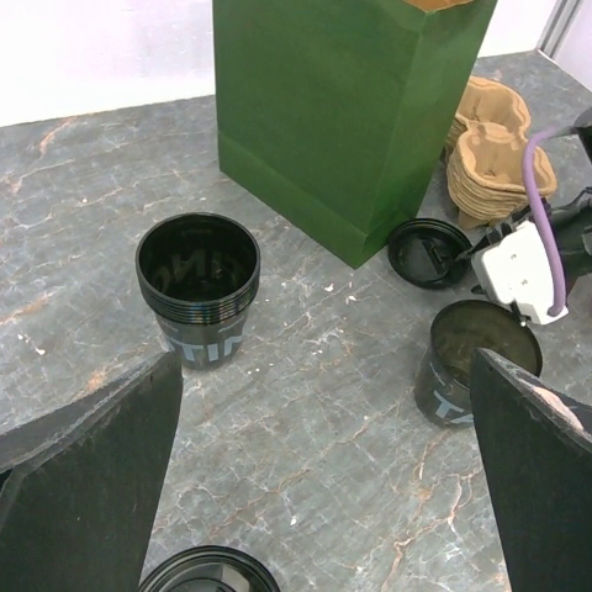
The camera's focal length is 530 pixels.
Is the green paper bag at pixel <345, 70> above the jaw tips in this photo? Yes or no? Yes.
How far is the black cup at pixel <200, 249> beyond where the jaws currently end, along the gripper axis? Around 225 mm forward.
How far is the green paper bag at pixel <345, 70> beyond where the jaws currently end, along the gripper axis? Around 318 mm forward.
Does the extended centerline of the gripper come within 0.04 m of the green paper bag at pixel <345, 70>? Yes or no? No
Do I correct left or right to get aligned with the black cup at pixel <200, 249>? From what I can see, left.
